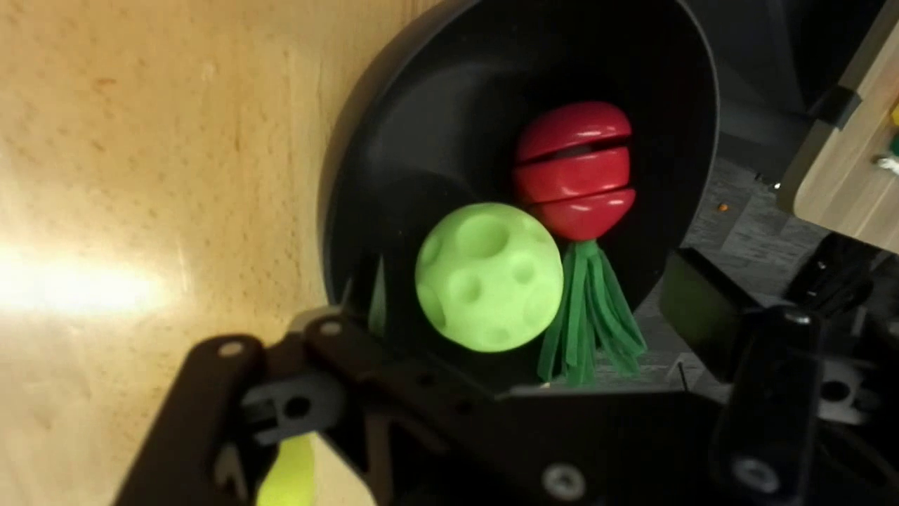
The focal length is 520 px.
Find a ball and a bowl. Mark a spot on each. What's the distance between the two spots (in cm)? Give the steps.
Ball: at (490, 277), depth: about 20.4 cm
Bowl: at (435, 120), depth: about 22.3 cm
Gap across the image: about 7.1 cm
Depth gap = 22.3 - 20.4 = 1.9 cm
Total distance = sqrt(gap across the image^2 + depth gap^2) = sqrt(7.1^2 + 1.9^2) = 7.3 cm
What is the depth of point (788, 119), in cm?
84.0
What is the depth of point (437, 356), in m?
0.23
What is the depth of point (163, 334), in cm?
21.0
